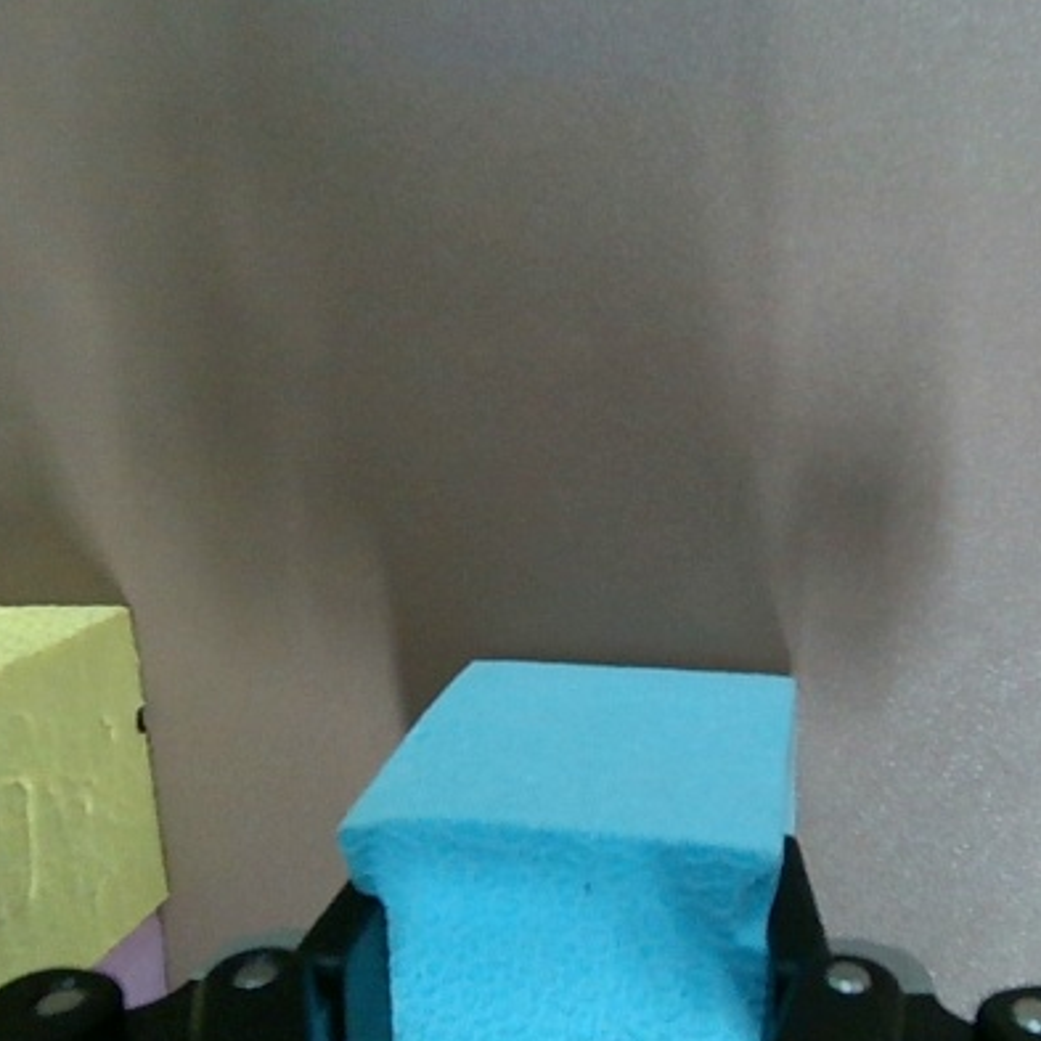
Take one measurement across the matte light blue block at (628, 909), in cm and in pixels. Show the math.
Physical size: about 4.7 cm
Edges: (388, 909), (766, 909)
Size in pixels = 766 - 388 = 378 px
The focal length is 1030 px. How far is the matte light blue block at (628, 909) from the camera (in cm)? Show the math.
Distance = focal length * physical size / size in pixels = 1030 * 4.7 / 378 = 12.8 cm
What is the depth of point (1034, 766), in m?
0.18
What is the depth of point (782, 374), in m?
0.17
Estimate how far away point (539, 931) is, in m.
0.12
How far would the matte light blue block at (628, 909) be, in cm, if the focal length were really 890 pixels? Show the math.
Distance = focal length * physical size / size in pixels = 890 * 4.7 / 378 = 11.1 cm
